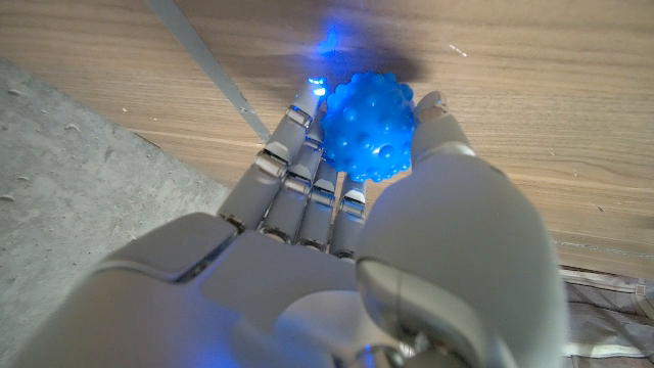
Prompt: Point to a ball.
Response: (368, 126)

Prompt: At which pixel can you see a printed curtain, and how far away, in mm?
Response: I can't tell, because I don't see any printed curtain.

